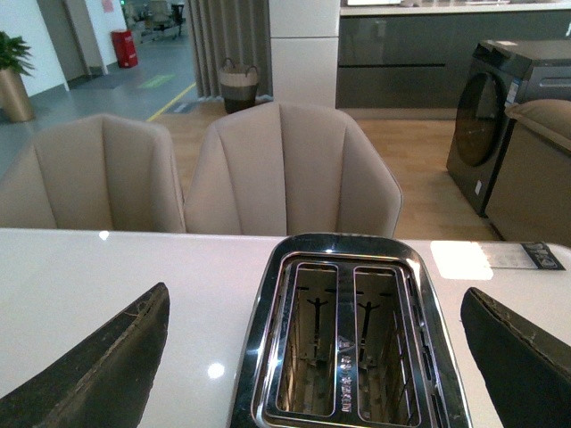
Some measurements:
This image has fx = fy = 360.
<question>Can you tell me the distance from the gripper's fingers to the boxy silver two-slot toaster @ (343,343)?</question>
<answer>It measures 186 mm.</answer>
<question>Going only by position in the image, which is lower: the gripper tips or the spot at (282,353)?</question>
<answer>The spot at (282,353) is lower in the image.</answer>
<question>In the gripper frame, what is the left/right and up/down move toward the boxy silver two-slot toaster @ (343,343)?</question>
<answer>Move 36 mm right and 146 mm down.</answer>
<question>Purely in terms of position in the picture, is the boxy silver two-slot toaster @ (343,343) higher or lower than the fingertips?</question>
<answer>The boxy silver two-slot toaster @ (343,343) is lower in the picture.</answer>
